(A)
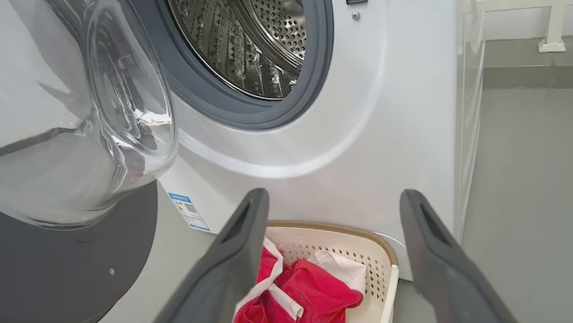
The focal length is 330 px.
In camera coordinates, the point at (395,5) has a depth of 31 cm.
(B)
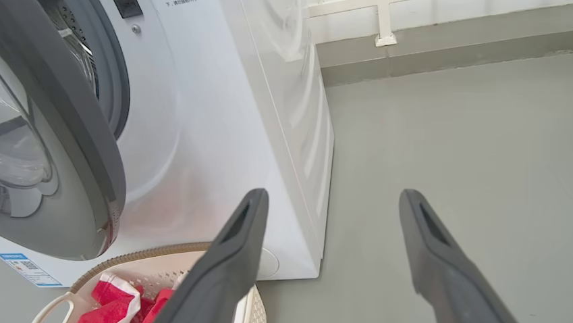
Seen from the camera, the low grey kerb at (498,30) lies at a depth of 111 cm.
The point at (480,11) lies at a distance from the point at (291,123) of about 118 cm.
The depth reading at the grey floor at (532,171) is 66 cm.
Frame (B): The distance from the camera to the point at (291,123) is 50 cm.
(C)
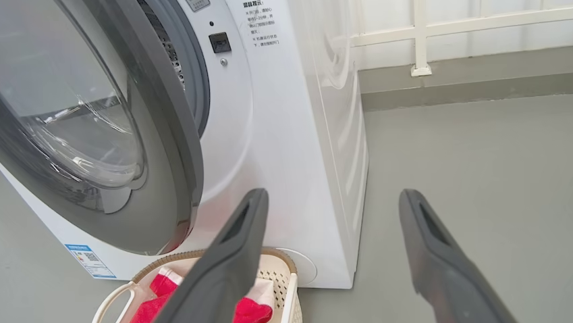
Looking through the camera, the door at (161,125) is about 31 cm away.
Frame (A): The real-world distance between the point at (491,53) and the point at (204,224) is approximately 109 cm.
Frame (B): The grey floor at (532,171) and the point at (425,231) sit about 76 cm from each other.
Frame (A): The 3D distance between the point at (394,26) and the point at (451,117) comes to 11 cm.
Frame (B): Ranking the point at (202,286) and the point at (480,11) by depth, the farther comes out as the point at (480,11).
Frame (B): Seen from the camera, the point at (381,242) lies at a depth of 63 cm.
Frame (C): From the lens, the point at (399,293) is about 60 cm away.
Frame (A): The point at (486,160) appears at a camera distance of 78 cm.
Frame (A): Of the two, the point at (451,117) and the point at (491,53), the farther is the point at (491,53).
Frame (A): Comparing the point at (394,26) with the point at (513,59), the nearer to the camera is the point at (394,26).
